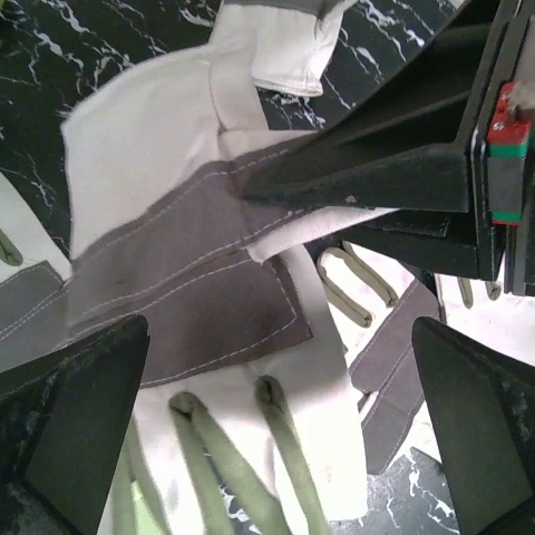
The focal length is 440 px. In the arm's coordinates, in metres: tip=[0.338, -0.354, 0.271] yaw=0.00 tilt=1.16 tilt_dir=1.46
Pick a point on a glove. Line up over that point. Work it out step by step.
Glove: pixel (295, 33)
Where the gripper would land: (275, 328)
Offset right in the picture ≈ 0.064 m
Offset up in the picture ≈ 0.343 m
Picture right, in the arm's axes = (cos(yaw), sin(yaw)) = (cos(0.00), sin(0.00)) = (1.000, 0.000)
Picture up, in the arm's axes = (-sin(yaw), cos(yaw)) = (0.000, 1.000)
Move = offset right × picture right + offset up × picture up = 0.064 × (1.000, 0.000) + 0.343 × (0.000, 1.000) = (0.064, 0.343) m
Target = tip + move = (0.338, -0.354) + (0.064, 0.343) = (0.402, -0.011) m
Length of the move = √(0.064² + 0.343²) = 0.349 m
Already lined up (within 0.02 m)? 0.349 ≥ 0.02, so no
